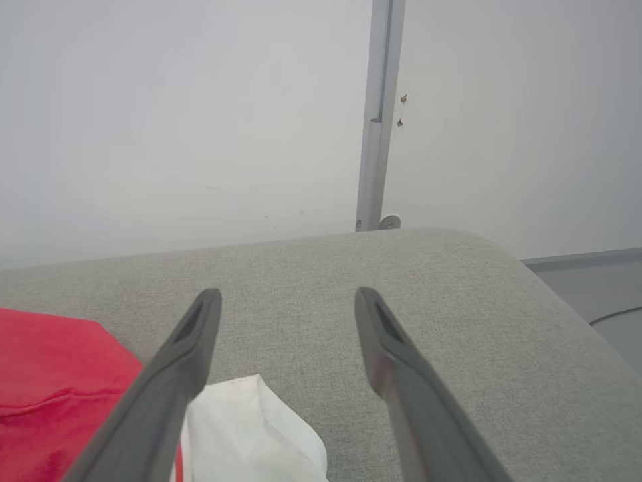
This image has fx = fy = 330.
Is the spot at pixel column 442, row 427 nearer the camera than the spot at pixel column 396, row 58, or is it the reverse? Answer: the spot at pixel column 442, row 427
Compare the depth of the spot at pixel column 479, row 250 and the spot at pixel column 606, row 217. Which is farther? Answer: the spot at pixel column 606, row 217
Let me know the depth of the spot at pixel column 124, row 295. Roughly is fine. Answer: approximately 32 centimeters
